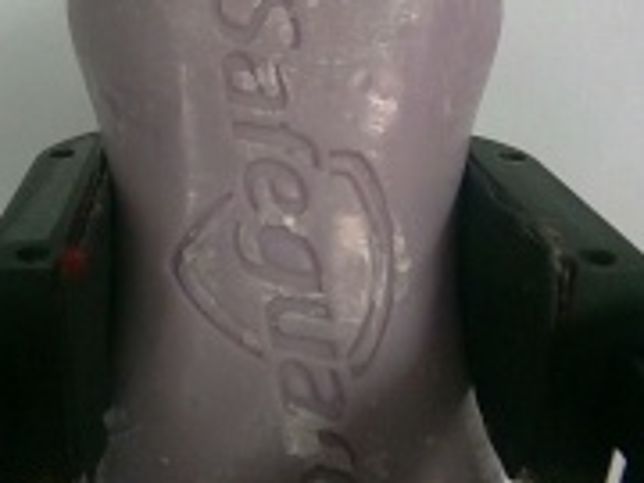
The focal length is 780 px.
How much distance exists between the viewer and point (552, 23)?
19.5cm

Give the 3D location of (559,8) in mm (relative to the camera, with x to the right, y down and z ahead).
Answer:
(57, -57, 195)

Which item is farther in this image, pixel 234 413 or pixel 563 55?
pixel 563 55

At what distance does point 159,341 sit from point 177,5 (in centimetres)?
3.2

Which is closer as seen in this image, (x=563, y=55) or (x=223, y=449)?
(x=223, y=449)

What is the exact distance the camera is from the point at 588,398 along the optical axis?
3.04 inches

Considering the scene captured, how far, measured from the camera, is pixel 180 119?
0.072m

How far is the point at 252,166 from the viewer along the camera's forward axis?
2.84 inches

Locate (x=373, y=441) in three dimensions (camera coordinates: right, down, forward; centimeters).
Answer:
(0.4, 1.8, 7.5)

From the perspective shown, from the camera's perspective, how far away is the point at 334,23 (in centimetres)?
7.2

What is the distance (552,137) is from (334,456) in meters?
0.139

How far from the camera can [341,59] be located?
0.073 m

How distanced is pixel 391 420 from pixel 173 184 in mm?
30

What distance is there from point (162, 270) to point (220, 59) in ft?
0.069

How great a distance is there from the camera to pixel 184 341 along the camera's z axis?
0.073 metres

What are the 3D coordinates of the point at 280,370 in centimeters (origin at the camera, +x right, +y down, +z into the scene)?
(-0.4, 1.2, 7.3)

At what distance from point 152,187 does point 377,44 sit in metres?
0.026

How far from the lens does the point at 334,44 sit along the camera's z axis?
72mm

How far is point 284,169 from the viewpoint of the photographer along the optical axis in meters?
0.072
